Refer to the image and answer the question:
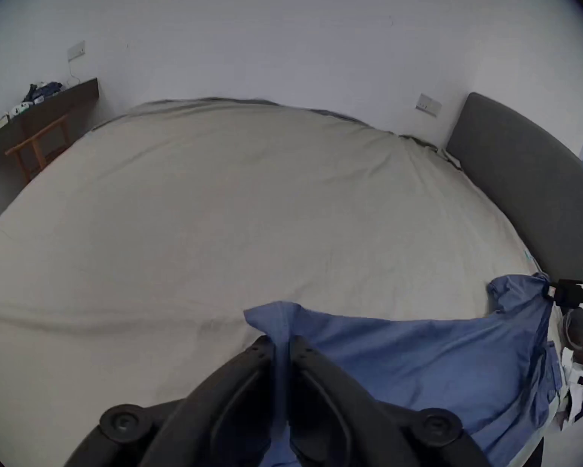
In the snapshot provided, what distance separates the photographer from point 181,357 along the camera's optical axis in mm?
189

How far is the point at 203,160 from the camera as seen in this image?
0.481 meters

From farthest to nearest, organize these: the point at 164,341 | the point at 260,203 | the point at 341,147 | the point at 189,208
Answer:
the point at 341,147
the point at 260,203
the point at 189,208
the point at 164,341

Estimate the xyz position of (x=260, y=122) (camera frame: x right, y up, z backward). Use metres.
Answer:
(-0.113, 0.421, -0.743)

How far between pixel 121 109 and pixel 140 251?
129.7 cm

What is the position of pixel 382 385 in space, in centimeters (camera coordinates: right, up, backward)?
(10.6, -17.0, -19.0)

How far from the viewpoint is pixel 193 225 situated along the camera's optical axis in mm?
329

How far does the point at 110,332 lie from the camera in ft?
0.590

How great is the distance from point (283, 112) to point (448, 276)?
3.059ft

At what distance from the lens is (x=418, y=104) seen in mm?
991

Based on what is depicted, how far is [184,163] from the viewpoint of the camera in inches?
18.17

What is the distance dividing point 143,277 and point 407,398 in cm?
37.6

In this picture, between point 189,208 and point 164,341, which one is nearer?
point 164,341

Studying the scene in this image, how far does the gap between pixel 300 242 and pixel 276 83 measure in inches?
39.49

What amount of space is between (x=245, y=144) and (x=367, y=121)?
2.879ft

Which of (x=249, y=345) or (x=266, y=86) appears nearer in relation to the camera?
(x=249, y=345)

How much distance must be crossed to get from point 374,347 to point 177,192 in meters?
0.418

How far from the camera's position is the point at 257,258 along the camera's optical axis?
30.6 cm

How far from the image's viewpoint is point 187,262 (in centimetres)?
27.7

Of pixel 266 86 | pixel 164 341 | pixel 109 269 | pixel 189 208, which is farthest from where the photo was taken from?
pixel 266 86

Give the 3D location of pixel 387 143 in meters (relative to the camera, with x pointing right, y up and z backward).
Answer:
(0.448, 0.419, -0.883)

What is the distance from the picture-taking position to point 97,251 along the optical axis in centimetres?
25.2

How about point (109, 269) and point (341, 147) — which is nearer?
point (109, 269)
